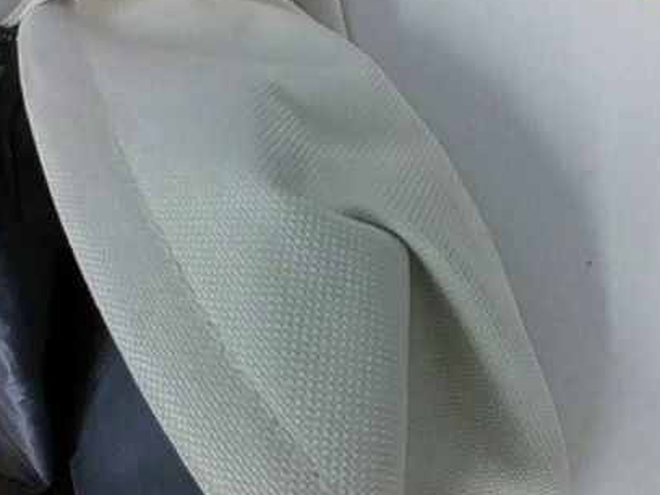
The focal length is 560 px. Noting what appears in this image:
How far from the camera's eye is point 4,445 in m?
0.149

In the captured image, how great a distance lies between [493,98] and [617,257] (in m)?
0.062

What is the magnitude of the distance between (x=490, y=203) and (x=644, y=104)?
5.2 cm

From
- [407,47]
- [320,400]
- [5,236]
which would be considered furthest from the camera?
[407,47]

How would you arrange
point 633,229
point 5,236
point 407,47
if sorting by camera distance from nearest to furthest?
point 633,229, point 5,236, point 407,47

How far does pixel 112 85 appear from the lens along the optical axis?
10.8 cm

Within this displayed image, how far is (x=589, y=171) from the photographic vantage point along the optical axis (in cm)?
13.6

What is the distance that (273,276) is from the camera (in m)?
0.082

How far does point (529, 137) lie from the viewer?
0.490 feet

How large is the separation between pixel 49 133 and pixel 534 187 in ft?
0.396

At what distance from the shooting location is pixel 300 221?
0.087 metres

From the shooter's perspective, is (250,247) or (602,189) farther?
(602,189)

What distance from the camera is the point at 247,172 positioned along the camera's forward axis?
0.302 ft

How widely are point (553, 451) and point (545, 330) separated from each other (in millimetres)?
34

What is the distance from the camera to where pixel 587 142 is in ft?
0.451

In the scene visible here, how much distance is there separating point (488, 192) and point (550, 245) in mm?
25

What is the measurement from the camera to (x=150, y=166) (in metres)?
0.095

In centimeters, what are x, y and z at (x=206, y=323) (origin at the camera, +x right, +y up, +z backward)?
(-1.8, -1.1, -7.8)

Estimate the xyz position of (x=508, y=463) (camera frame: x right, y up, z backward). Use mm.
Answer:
(40, -49, -116)

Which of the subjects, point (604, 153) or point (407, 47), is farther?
point (407, 47)

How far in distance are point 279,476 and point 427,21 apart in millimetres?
161

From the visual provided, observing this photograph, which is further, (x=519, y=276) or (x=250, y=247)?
(x=519, y=276)

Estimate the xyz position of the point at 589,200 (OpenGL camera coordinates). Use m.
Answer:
(0.068, 0.012, -0.135)
